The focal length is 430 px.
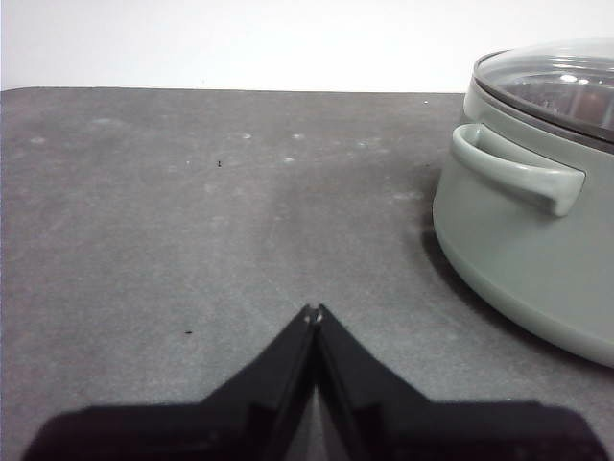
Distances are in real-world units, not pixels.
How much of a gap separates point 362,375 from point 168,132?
1.701ft

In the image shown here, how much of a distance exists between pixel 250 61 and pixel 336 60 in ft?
0.454

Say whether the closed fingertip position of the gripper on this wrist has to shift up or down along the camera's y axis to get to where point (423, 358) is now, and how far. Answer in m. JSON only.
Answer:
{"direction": "down", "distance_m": 0.051}

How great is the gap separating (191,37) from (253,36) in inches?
3.73

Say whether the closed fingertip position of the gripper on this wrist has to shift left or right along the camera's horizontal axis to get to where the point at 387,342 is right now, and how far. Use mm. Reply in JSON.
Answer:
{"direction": "right", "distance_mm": 46}

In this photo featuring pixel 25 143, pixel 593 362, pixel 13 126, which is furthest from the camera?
pixel 13 126

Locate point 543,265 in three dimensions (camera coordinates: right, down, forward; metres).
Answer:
(0.125, 0.019, 0.238)

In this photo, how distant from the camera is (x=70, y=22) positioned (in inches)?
25.11

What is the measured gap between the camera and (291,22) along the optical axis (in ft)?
2.215

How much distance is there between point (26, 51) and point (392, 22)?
55.9 centimetres

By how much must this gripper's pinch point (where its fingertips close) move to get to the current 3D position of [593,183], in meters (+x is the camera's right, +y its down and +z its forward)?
(0.132, -0.049, 0.074)

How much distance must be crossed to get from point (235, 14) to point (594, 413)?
0.658 meters

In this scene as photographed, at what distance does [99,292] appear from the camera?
0.299 m

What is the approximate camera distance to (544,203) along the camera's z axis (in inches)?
8.78

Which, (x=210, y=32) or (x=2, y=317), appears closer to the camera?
(x=2, y=317)

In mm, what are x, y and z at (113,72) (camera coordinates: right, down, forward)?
(-312, -247, 682)

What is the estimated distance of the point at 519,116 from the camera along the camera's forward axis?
0.770 ft

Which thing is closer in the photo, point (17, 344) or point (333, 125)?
point (17, 344)

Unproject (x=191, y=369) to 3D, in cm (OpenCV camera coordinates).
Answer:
(-7.0, 7.9, 25.1)

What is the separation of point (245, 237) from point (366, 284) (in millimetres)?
110

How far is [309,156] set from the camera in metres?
0.507

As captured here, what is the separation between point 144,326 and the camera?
276 mm

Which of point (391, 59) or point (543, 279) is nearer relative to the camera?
point (543, 279)

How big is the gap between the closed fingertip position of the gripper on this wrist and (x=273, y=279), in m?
0.189

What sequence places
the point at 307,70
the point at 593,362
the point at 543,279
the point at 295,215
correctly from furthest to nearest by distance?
the point at 307,70, the point at 295,215, the point at 593,362, the point at 543,279

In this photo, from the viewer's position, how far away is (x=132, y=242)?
0.348 m

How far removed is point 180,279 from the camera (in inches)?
12.36
